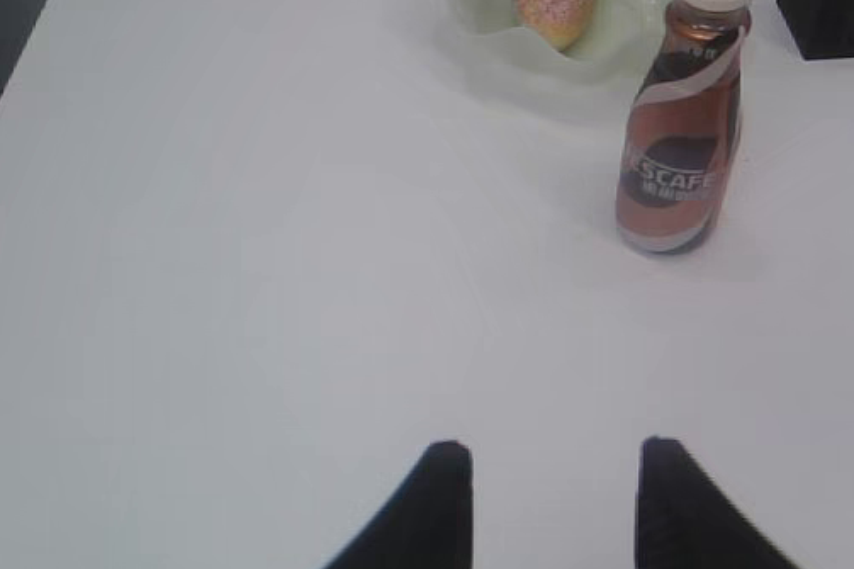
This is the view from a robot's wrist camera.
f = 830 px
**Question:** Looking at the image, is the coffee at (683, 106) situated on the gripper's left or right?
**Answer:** Right, I think.

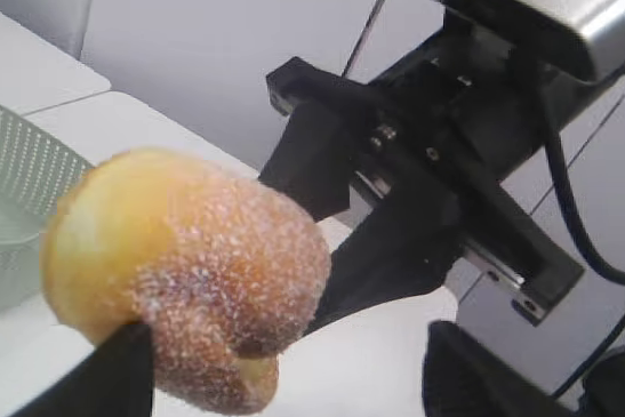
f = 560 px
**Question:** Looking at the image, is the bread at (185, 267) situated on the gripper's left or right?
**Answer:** Left, I think.

